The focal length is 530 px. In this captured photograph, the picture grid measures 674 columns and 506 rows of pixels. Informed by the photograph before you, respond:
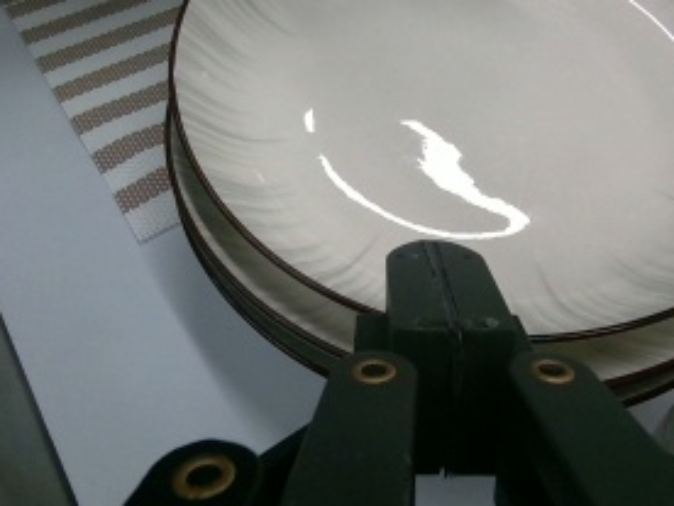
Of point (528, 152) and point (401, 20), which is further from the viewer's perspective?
point (401, 20)

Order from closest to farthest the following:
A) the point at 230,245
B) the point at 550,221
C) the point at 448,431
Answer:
the point at 448,431 < the point at 230,245 < the point at 550,221

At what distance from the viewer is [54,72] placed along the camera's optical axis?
0.234 metres

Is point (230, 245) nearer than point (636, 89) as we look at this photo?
Yes

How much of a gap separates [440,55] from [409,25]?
0.74 inches

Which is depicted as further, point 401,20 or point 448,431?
point 401,20

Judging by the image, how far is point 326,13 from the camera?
0.212 meters

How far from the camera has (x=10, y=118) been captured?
221 mm

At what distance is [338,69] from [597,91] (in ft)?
0.333

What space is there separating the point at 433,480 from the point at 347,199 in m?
0.091

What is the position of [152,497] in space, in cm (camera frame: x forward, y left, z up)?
(5.5, 1.8, -2.5)

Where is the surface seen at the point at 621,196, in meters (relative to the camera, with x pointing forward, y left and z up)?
(0.174, -0.098, 0.019)

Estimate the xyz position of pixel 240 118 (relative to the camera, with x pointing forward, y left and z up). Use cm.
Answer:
(18.2, 3.2, 4.5)

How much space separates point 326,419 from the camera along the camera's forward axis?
0.063m

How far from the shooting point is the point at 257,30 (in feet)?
0.644

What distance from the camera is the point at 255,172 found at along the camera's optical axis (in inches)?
6.90

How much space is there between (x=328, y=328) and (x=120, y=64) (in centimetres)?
17.6

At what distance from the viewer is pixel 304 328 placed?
118 mm

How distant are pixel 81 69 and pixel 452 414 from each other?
22.3cm

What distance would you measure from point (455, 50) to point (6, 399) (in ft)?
0.672

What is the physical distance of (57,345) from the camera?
6.52 inches

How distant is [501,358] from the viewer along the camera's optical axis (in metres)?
0.076

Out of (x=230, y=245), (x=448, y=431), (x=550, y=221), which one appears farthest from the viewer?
(x=550, y=221)
